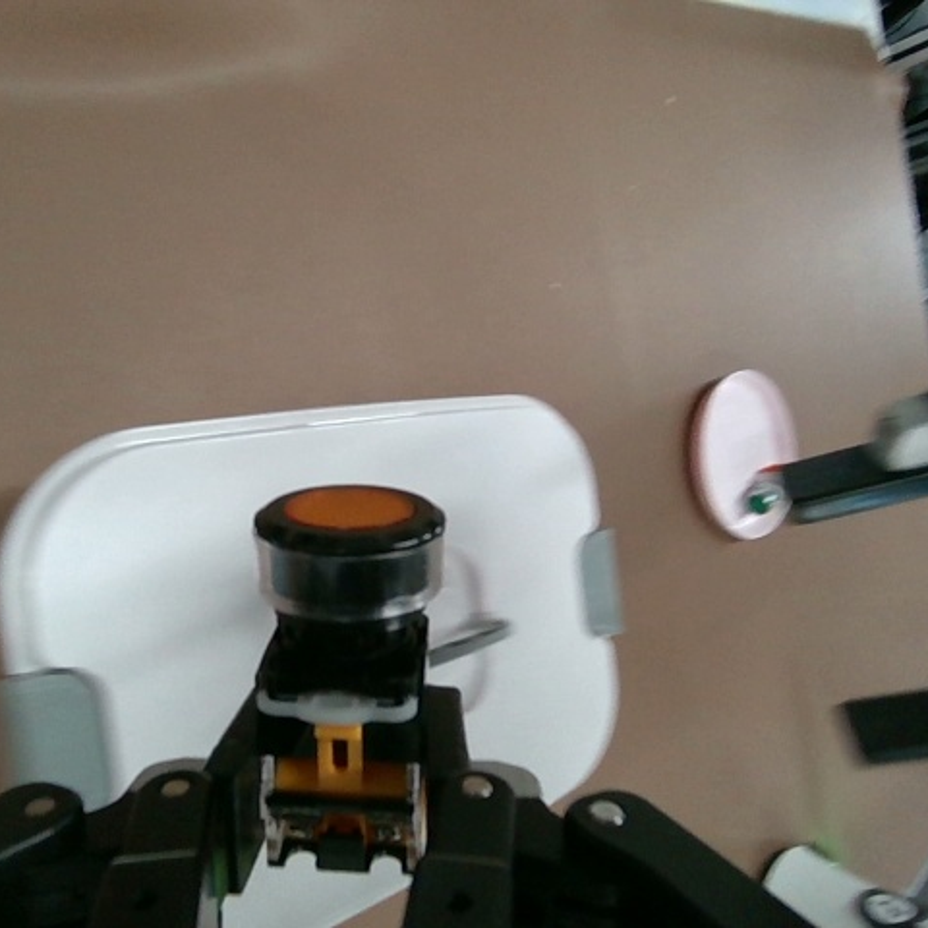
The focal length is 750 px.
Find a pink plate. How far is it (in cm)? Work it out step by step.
Pixel: (741, 424)
Edge pixels: (744, 372), (744, 538)
Apparent size = 538 - 372 = 166 px
Real size ≈ 18.1 cm
Distance from the camera = focal length × real size / apparent size = 750 × 18.1 / 166 = 81.8 cm
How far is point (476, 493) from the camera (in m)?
0.398
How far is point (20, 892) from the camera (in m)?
0.099
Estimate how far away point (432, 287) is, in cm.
58.5
